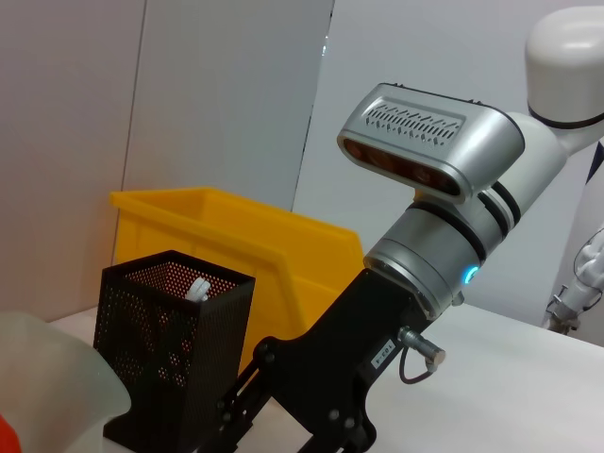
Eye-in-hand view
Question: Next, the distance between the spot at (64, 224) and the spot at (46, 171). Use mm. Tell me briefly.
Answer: Close to 52 mm.

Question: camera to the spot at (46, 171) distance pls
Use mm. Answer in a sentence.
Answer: It's roughly 463 mm from the lens.

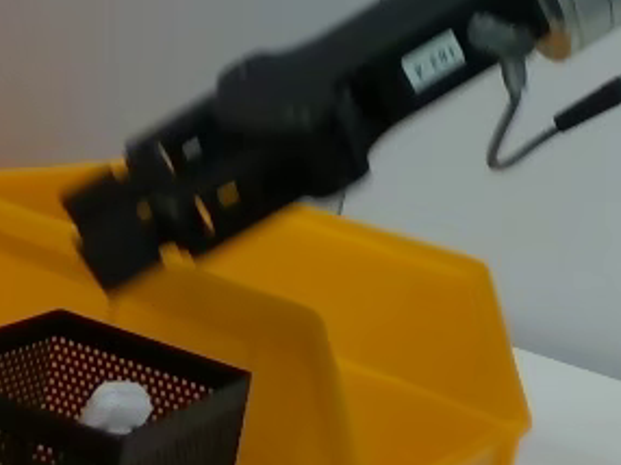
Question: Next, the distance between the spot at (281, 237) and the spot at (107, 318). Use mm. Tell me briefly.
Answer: Close to 121 mm.

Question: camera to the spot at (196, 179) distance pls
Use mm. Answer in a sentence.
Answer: It's roughly 397 mm from the lens.

